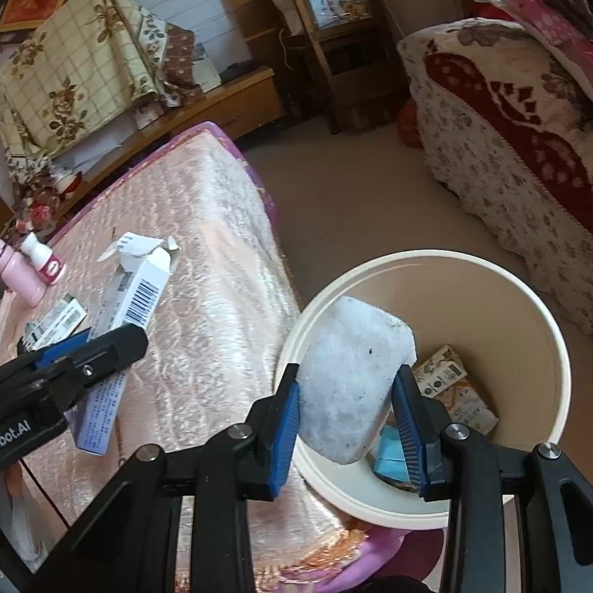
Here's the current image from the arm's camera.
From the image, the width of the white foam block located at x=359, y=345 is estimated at 3.3 centimeters.
